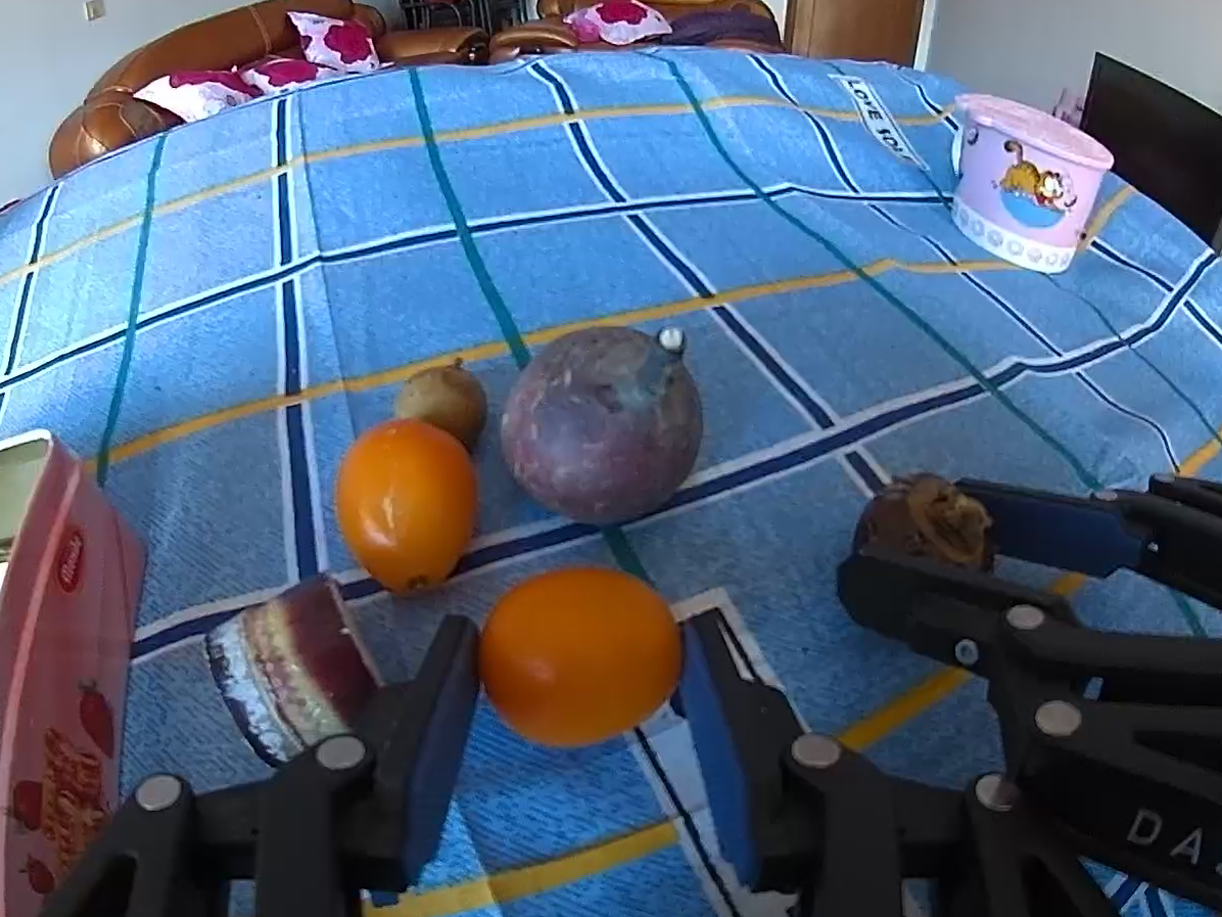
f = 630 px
The horizontal direction the pink tin at (1030,176) must move in the image to reach the dark round fruit at (604,416) is left.
the depth move for the pink tin at (1030,176) to reach the orange at (581,646), relative to the camera, is closer
For the orange at (581,646) to end up where the dark round fruit at (604,416) is, the camera-frame move is 0.2 inches right, 1.7 inches up and 1.0 inches forward.
For the pink tin at (1030,176) versus the dark round fruit at (604,416) in the camera frame, the vertical direction is up.
